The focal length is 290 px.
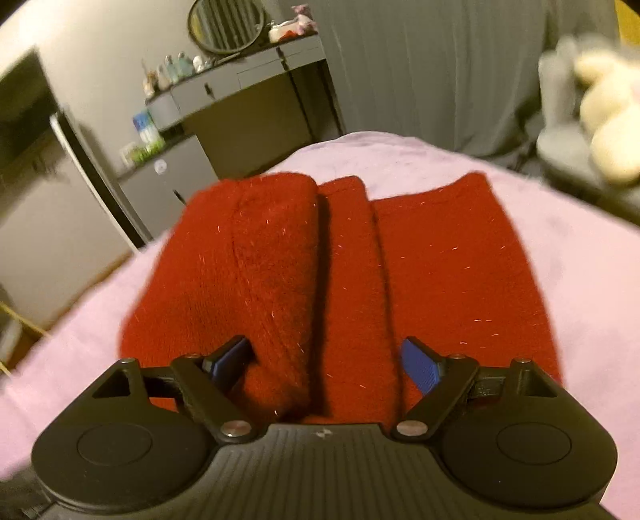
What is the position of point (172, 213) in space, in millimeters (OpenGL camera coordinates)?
(-652, 241, -1176)

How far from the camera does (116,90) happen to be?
1.016 metres

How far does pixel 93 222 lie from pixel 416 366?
1.828 metres

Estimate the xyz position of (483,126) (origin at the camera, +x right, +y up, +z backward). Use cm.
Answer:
(55.8, 49.1, -83.3)

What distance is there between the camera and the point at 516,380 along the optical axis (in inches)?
2.73

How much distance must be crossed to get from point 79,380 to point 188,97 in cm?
115.8

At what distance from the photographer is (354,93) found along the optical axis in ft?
4.145

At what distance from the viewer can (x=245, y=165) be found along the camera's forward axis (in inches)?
65.71

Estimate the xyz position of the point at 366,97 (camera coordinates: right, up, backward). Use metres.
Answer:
(0.210, 0.797, -1.215)

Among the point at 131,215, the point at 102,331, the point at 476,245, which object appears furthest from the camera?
the point at 131,215

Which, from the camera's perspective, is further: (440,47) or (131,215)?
(131,215)

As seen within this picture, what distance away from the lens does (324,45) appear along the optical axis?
3.861 ft

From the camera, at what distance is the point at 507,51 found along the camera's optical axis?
1.899 ft

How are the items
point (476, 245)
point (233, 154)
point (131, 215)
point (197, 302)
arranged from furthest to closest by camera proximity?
point (233, 154), point (131, 215), point (476, 245), point (197, 302)

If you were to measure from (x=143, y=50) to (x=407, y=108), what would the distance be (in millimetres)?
1325

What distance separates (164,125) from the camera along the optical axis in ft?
3.456

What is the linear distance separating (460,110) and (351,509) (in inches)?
44.95

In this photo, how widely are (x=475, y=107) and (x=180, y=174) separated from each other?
46.22 inches

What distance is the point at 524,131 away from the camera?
28.73 inches

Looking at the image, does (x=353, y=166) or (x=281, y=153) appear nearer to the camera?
(x=353, y=166)

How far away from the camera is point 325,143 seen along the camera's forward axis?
49.0 centimetres

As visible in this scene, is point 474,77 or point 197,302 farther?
point 474,77

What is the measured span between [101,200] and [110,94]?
22.00 inches
